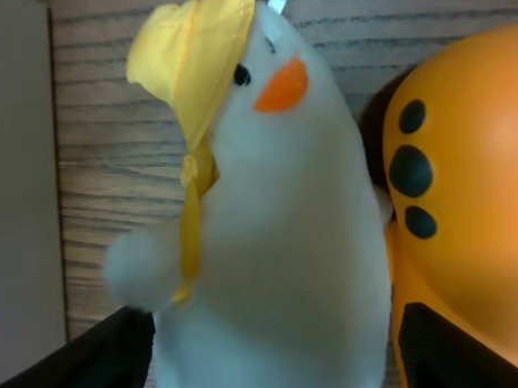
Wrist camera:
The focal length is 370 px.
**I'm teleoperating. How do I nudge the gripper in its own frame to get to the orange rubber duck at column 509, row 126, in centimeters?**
right: 5.5 cm, then up: 5.0 cm, then forward: 0.9 cm

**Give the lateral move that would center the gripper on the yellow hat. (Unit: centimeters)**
left: 2.1 cm

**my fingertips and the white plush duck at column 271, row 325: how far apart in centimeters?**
0.2 cm

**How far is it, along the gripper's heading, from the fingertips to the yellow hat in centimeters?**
3.0 cm

